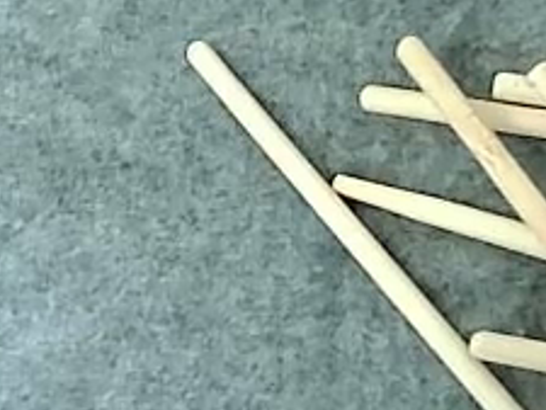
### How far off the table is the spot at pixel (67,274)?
Around 0.0 centimeters.

